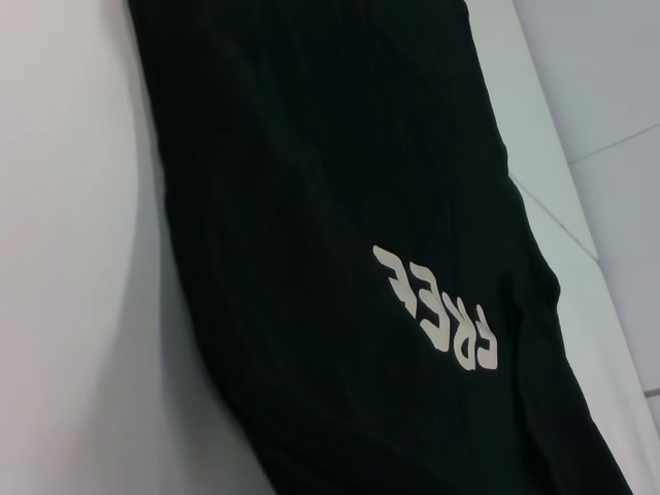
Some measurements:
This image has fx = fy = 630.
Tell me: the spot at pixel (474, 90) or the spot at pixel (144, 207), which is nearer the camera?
The spot at pixel (144, 207)

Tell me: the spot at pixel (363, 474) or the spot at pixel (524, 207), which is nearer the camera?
The spot at pixel (363, 474)

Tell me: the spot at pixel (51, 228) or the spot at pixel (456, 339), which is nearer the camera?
The spot at pixel (51, 228)

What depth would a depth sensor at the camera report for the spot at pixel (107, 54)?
~23.2cm

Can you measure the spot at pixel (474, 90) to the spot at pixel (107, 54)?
~50.5cm

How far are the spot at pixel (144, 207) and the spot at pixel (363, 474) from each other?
~12.8cm

